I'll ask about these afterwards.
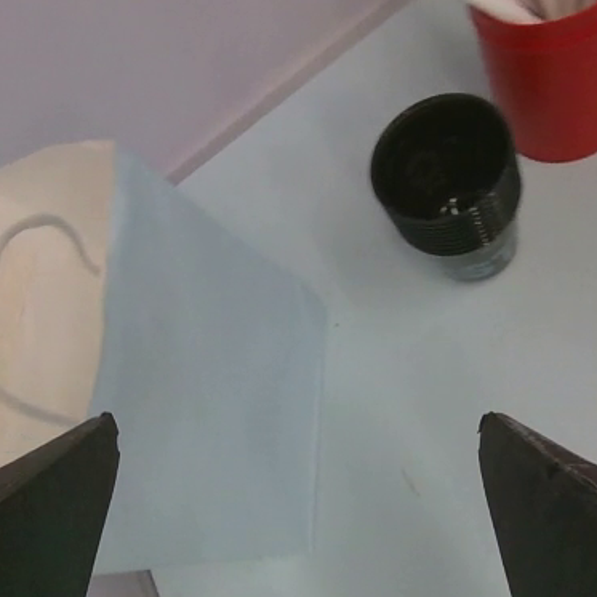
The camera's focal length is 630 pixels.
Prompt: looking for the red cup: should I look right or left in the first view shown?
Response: right

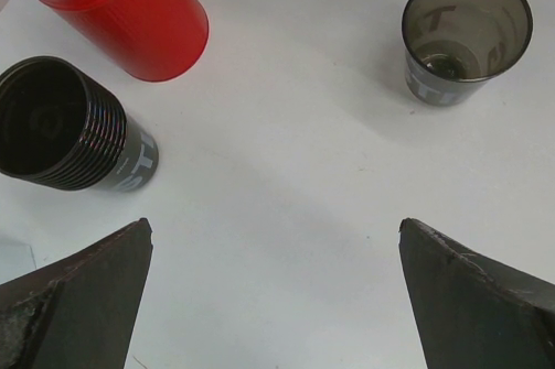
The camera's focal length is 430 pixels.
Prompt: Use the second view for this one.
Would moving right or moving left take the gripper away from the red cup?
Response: right

